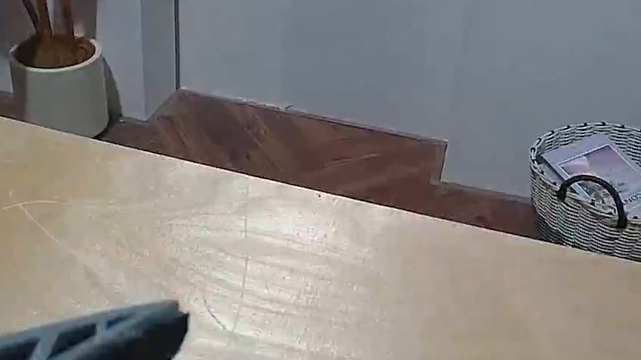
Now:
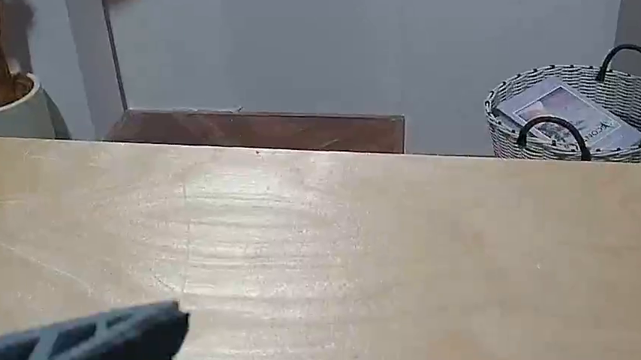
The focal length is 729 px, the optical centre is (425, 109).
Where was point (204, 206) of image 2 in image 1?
[263, 244]
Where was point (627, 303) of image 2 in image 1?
out of view
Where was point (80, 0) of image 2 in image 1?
out of view
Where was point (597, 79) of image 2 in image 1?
out of view
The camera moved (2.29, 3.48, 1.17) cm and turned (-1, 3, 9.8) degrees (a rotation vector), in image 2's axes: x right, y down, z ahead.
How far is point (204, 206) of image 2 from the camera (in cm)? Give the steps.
Same point in image 1: (263, 244)
Lens distortion: small
With the camera's turn undone = (263, 244) rotated by (1, -3, -9.8) degrees = (248, 262)
Disparity in y = 262 - 206 = 56 px
Pixels from centre = 262 - 109 = 153 px
Depth = (focal length * move down - pixels from centre * move ahead) / disparity = (729 * 3.48 - 153 * 1.17) / 56 = (2536.92 - 179.01) / 56 = 2357.91 / 56 = 42.1 cm
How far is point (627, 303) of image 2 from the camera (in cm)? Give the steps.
Same point in image 1: out of view, so can't triangulate
Depth ~ 36.3 cm
